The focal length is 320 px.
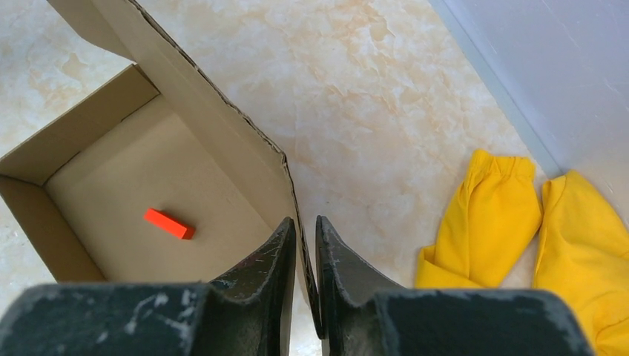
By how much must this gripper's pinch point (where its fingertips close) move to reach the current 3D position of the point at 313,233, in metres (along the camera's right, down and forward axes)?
(0.002, 0.040, 0.215)

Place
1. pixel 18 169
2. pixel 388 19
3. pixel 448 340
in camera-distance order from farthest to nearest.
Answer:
pixel 388 19 → pixel 18 169 → pixel 448 340

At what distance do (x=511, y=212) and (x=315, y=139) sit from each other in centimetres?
23.3

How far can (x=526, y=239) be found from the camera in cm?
34.1

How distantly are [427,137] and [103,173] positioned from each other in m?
0.392

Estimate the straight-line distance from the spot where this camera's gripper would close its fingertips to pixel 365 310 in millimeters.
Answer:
110

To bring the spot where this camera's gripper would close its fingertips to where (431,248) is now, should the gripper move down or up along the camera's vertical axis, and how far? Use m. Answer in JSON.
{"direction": "down", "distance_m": 0.055}

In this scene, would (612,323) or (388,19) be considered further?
(388,19)

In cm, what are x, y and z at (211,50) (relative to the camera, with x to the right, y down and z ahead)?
(-13.4, -16.9, 41.4)

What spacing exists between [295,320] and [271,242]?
269mm

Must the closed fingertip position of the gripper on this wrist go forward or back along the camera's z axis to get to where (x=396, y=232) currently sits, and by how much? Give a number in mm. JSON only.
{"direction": "forward", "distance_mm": 214}

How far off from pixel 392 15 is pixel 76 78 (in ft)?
1.380

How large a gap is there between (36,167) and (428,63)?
0.475m

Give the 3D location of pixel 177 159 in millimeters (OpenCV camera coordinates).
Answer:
(-165, -25, 385)

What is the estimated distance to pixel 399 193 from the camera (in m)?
0.372

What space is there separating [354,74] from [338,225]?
189 mm

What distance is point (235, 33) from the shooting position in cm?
41.9

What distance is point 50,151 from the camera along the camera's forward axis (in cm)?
34.7

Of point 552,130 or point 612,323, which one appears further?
point 552,130

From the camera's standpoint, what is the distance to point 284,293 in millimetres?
92

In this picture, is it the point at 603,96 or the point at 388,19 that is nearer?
the point at 603,96

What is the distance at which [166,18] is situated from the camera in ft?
1.397

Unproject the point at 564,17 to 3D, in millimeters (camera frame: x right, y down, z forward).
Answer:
(233, -152, 295)

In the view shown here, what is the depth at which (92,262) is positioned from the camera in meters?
0.357

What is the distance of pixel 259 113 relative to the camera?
0.395 meters

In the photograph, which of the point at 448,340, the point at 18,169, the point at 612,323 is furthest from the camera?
the point at 18,169

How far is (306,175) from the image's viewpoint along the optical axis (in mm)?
378
